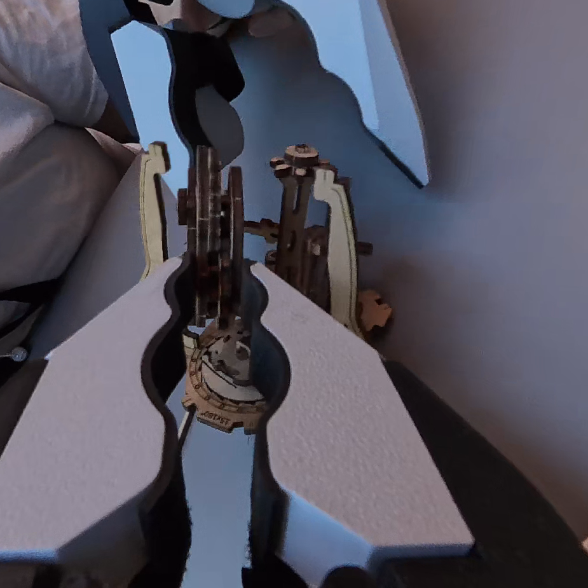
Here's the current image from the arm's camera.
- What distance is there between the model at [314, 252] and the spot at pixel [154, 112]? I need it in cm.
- 9.0 cm
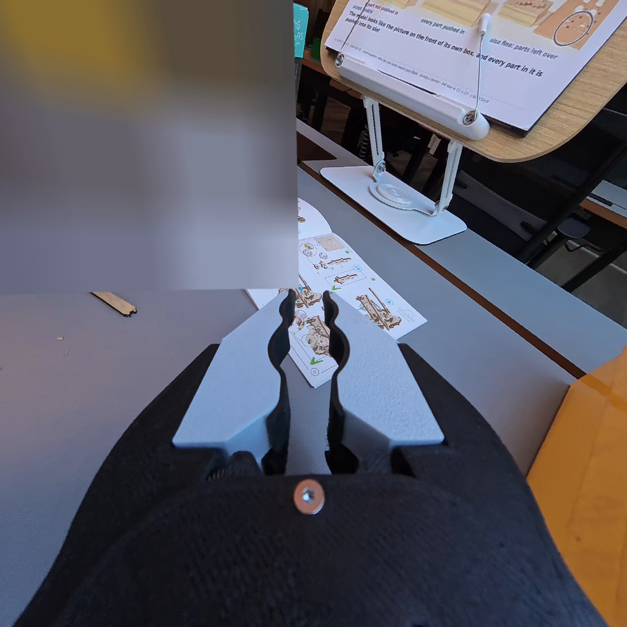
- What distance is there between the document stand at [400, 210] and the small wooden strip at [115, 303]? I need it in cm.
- 38.6 cm
